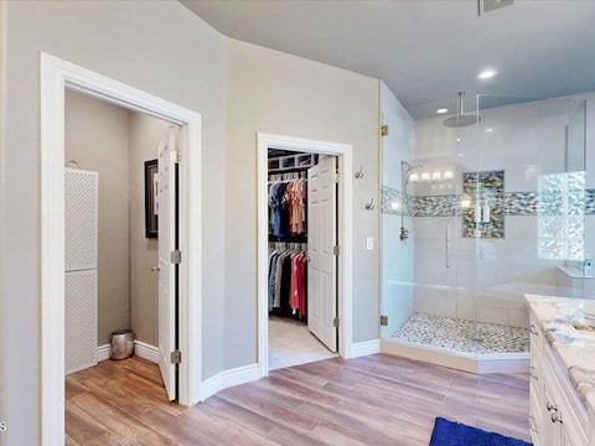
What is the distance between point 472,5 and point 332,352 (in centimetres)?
312

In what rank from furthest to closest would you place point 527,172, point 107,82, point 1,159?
point 527,172, point 107,82, point 1,159

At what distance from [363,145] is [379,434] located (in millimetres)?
2438

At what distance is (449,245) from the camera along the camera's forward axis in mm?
3873

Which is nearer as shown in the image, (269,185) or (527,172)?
(527,172)

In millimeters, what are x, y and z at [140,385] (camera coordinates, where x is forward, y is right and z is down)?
(2619, -1226, 1301)

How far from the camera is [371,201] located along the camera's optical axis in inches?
123

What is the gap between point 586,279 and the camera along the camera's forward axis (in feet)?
9.62

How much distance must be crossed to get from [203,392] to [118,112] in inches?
107

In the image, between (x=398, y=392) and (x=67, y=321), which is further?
(x=67, y=321)

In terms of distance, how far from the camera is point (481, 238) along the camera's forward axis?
3.67 m

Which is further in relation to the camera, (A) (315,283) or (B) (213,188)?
(A) (315,283)

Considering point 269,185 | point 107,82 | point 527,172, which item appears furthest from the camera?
point 269,185

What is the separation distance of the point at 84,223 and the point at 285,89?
6.99ft

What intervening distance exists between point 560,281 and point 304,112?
133 inches

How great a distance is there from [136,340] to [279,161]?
2.87m

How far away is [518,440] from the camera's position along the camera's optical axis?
1715mm

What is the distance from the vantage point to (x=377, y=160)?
10.4 feet

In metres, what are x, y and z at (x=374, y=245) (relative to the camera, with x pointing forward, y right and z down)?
(3.15, 0.83, 0.24)

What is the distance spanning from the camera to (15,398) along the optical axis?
4.89 feet

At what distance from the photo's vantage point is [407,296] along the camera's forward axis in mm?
3910

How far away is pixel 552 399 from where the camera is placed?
1.14 m

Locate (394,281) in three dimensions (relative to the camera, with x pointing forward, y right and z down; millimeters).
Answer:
(3530, 1163, 691)
